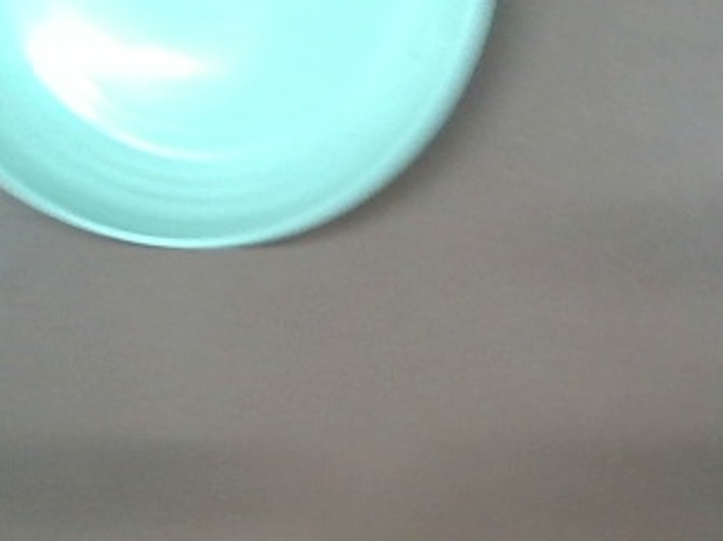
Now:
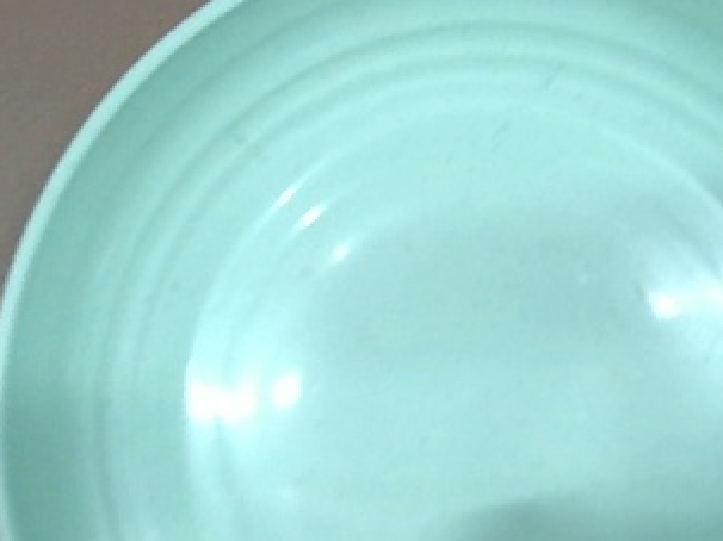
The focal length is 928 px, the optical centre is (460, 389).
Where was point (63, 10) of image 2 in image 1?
out of view
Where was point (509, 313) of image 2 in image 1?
out of view
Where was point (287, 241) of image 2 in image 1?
out of view
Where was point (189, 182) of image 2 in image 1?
out of view
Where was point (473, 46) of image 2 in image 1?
out of view
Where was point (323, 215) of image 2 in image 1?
out of view
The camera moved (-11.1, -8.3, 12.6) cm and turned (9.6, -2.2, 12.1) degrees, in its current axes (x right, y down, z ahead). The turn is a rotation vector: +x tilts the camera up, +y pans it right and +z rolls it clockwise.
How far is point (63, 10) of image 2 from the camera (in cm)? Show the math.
Match in image 1: out of view, so can't triangulate
Estimated depth: about 19.8 cm
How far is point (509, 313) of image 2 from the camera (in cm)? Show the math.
Match in image 1: out of view, so can't triangulate
Estimated depth: about 20.1 cm
